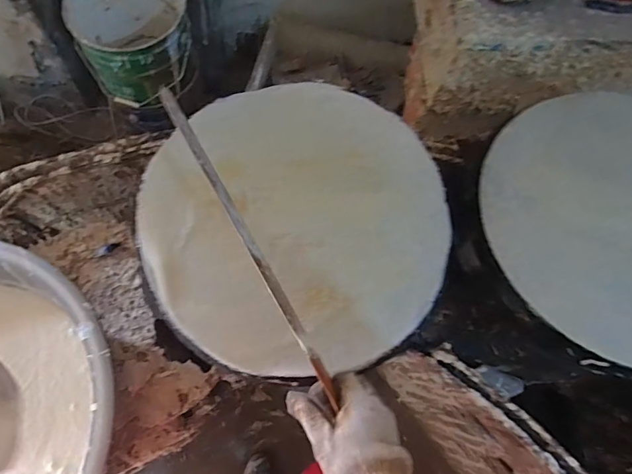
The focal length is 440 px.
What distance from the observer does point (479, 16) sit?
713 mm

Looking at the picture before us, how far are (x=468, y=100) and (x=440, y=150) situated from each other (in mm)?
106

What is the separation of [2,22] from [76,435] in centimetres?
124.3

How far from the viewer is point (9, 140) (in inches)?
47.55

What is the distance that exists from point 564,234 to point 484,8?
38.8cm

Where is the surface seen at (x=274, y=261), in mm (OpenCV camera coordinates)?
(-51, 30, 534)

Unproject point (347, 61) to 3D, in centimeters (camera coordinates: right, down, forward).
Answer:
(10.6, -62.2, 157.4)

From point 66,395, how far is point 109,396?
128 mm

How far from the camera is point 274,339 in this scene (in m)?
0.511

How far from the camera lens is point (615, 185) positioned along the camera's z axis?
1.998 feet

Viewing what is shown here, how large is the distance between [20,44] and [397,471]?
1.560 meters

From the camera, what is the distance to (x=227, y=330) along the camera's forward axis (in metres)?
0.510

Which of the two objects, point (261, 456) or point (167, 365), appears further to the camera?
point (261, 456)

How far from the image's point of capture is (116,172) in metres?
0.824

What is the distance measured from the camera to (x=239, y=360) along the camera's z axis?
1.639 feet

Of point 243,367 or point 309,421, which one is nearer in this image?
point 309,421

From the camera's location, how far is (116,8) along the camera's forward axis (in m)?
1.225

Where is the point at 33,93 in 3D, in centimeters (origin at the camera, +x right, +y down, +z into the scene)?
(-101.2, -51.5, 149.5)

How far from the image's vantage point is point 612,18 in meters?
0.757

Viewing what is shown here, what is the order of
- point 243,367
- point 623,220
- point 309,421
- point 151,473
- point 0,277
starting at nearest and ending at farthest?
point 309,421
point 243,367
point 623,220
point 0,277
point 151,473

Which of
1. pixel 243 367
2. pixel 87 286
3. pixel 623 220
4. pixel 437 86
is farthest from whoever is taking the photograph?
pixel 437 86

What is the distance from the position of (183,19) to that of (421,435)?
1315 millimetres

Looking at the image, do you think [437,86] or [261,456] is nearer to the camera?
[437,86]
